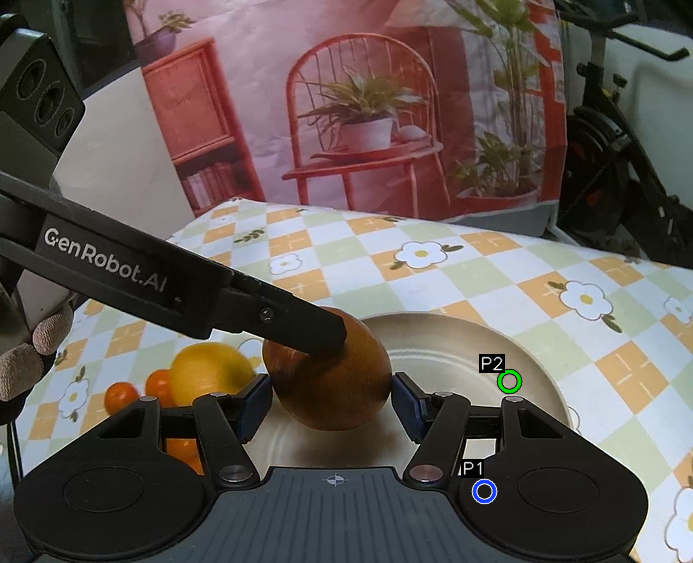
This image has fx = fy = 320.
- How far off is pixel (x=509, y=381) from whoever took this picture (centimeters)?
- Roughly 17.6 centimeters
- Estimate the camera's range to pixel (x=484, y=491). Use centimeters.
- Roughly 4.6 centimeters
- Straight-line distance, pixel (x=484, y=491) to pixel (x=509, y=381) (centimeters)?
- Roughly 15.4 centimeters
